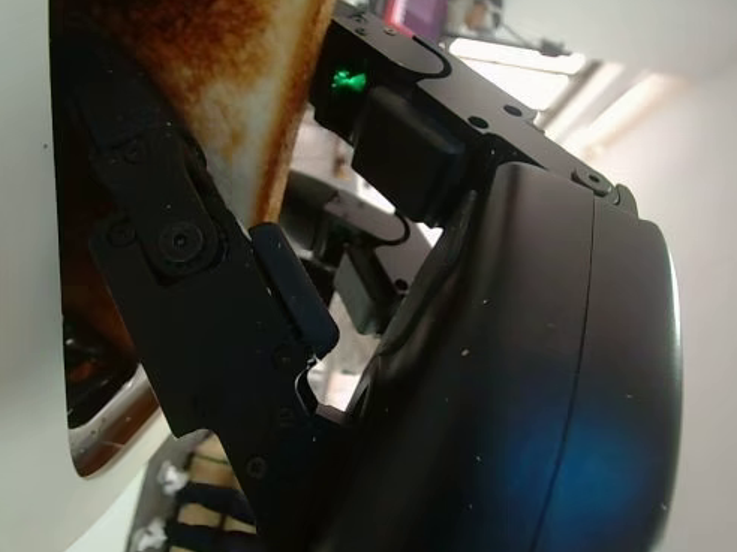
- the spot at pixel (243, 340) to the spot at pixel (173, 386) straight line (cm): 1.3
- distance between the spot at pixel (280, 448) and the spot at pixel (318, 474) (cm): 0.7
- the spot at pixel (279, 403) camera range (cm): 7.0
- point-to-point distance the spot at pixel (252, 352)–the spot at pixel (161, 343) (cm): 1.5
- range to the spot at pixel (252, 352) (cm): 7.1
